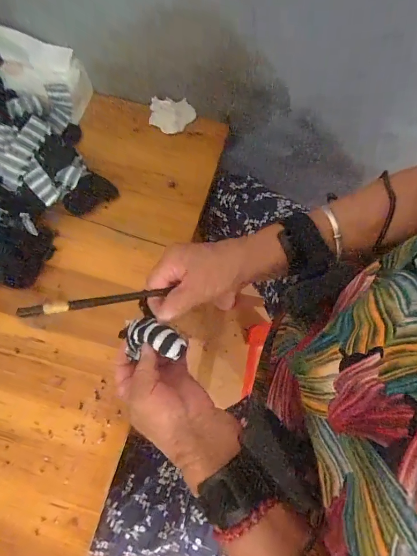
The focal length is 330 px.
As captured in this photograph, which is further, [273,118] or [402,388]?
[273,118]

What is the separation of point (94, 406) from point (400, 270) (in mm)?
404

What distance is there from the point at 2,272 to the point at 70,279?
92 mm

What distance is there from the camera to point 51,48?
51.5cm

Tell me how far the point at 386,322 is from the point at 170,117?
495mm

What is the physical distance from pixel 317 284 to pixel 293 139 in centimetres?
38.7

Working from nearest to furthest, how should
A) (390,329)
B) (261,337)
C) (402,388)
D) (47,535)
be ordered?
1. (402,388)
2. (390,329)
3. (47,535)
4. (261,337)

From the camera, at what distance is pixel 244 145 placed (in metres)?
0.647

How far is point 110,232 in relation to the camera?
0.533 m

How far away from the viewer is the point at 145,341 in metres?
0.323

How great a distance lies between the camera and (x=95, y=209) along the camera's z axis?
54.3 cm

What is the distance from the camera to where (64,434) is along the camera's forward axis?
0.440m

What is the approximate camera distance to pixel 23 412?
44.7cm

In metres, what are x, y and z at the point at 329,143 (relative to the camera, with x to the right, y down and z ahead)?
(0.214, -0.237, 0.587)

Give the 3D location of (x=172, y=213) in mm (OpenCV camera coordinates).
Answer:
(-60, -106, 549)

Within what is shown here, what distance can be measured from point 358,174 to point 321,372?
0.492m

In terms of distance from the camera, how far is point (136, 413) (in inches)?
11.43

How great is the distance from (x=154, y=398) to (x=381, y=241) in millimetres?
247

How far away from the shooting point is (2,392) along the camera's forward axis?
455 millimetres

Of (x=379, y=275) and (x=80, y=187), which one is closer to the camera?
(x=379, y=275)

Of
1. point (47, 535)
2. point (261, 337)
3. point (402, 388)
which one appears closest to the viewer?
point (402, 388)

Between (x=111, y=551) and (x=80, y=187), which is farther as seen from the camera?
(x=80, y=187)

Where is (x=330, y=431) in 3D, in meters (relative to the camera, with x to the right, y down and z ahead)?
(0.090, 0.113, 0.246)
